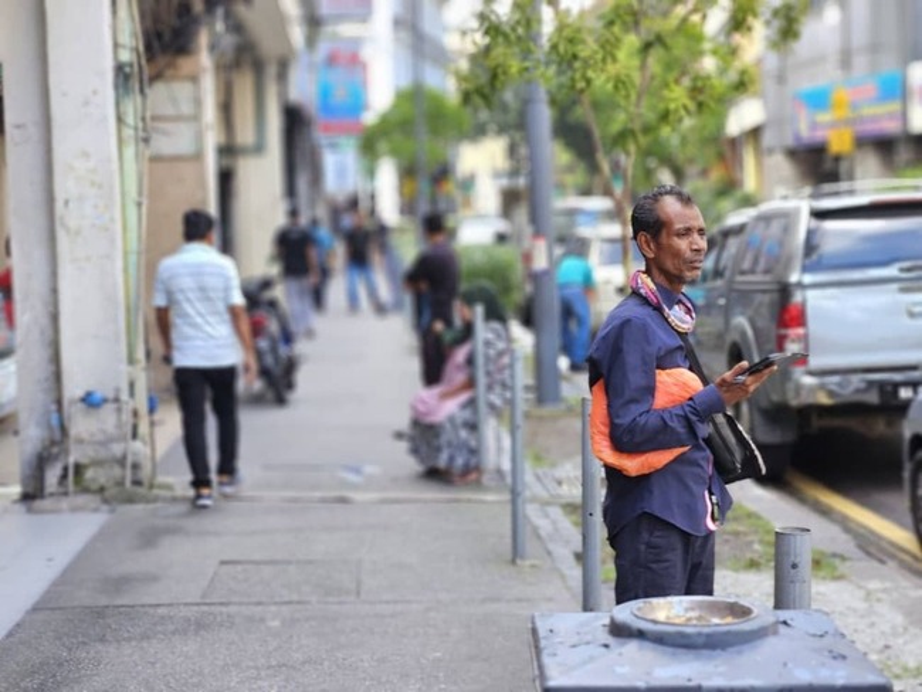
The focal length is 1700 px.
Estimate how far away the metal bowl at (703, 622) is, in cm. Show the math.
Edges: (609, 623), (778, 623)
Physical size ~ 37.8 cm
Size in the image = 778 - 609 = 169 px
Depth = focal length * physical size / size in the image = 1700 * 37.8 / 169 = 380.2 cm
